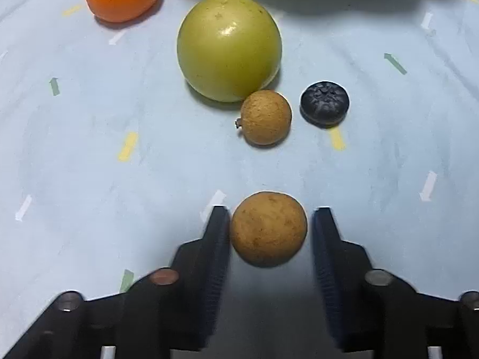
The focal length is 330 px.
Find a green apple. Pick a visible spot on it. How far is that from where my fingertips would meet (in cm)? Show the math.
Where the fingertips would meet: pixel (269, 219), depth ≈ 13.1 cm
Green apple: pixel (228, 40), depth ≈ 12.7 cm
Ahead = object depth − fingertip depth = 12.7 − 13.1 = -0.4 cm
Right of the fingertips ≈ -1.6 cm
Down from the fingertips ≈ -7.3 cm
Straight-line distance = √(ahead² + right² + down²) = √((-0.4)² + (-1.6)² + (-7.3)²) = 7.5 cm
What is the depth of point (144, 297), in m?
0.069
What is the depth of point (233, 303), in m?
0.112
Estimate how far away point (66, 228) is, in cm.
12.1
